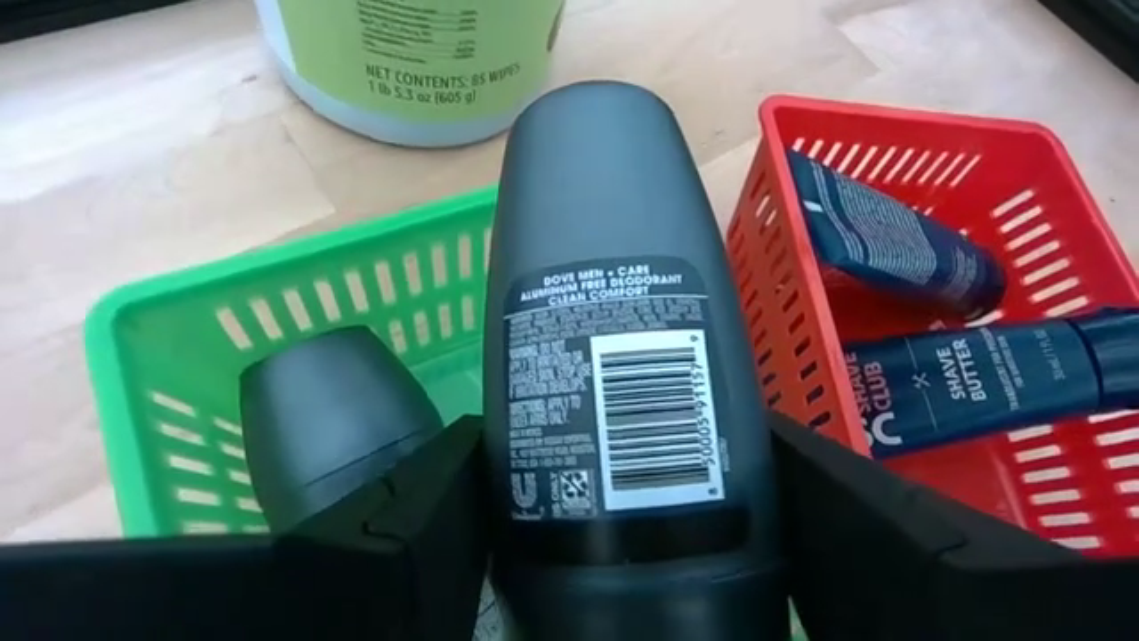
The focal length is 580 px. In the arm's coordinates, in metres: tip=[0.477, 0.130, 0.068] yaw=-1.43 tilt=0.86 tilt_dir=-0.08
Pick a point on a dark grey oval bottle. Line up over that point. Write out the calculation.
Dark grey oval bottle: at (623, 339)
Going straight down, the gripper lands at: (627, 426)
Offset right in the image ≈ -0.011 m
Offset up in the image ≈ 0.003 m
Image right, in the arm's axes = (cos(yaw), sin(yaw)) = (cos(-1.43), sin(-1.43)) = (0.140, -0.990)
Image up, in the arm's axes = (-sin(yaw), cos(yaw)) = (0.990, 0.140)
Move = offset right × image right + offset up × image up = -0.011 × (0.140, -0.990) + 0.003 × (0.990, 0.140) = (0.001, 0.011) m
Target = tip + move = (0.477, 0.130) + (0.001, 0.011) = (0.478, 0.141) m
Distance to move = √(0.001² + 0.011²) = 0.011 m
Lined up before the move (within 0.02 m)? 0.011 < 0.02, so yes
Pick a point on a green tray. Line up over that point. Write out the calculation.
Green tray: at (162, 339)
Going straight down, the gripper lands at: (627, 426)
Offset right in the image ≈ -0.092 m
Offset up in the image ≈ 0.019 m
Image right, in the arm's axes = (cos(yaw), sin(yaw)) = (cos(-1.43), sin(-1.43)) = (0.140, -0.990)
Image up, in the arm's axes = (-sin(yaw), cos(yaw)) = (0.990, 0.140)
Move = offset right × image right + offset up × image up = -0.092 × (0.140, -0.990) + 0.019 × (0.990, 0.140) = (0.006, 0.094) m
Target = tip + move = (0.477, 0.130) + (0.006, 0.094) = (0.483, 0.224) m
Distance to move = √(0.006² + 0.094²) = 0.094 m
Lined up before the move (within 0.02 m)? 0.094 ≥ 0.02, so no
